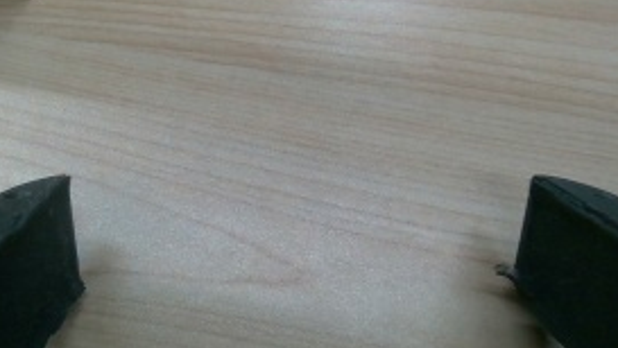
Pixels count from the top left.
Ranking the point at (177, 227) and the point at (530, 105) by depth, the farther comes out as the point at (530, 105).
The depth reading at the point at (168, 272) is 10 cm.
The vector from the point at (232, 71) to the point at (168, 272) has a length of 5 cm.
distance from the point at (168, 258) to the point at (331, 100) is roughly 5 cm
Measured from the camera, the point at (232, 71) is 12 cm away.
